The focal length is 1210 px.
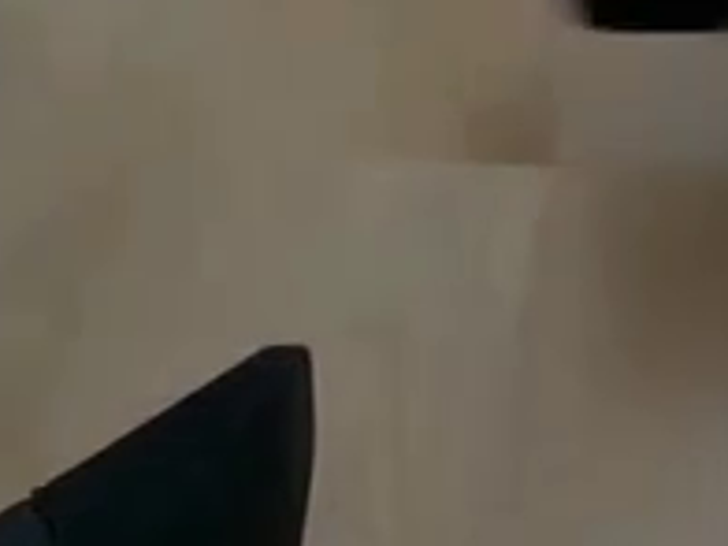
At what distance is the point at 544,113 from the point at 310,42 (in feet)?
0.199

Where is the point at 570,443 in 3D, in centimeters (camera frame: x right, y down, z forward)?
(3.6, 2.9, 21.0)

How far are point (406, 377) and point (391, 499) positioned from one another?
0.079 ft

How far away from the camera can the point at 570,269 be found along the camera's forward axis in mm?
231

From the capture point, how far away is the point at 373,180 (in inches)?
10.00

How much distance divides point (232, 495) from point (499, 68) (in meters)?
0.192

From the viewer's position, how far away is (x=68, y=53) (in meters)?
0.297

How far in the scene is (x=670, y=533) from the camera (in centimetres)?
19.6

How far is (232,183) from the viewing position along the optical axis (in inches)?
10.30

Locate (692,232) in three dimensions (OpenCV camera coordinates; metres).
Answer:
(0.064, -0.008, 0.229)

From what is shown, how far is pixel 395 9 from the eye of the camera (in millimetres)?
281

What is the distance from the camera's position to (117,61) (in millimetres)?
291

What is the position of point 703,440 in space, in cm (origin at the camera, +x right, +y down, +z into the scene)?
(5.8, 2.8, 20.4)

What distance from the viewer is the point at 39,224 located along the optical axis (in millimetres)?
267

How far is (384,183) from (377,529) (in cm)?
7.6

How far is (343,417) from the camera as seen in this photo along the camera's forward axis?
0.224 m
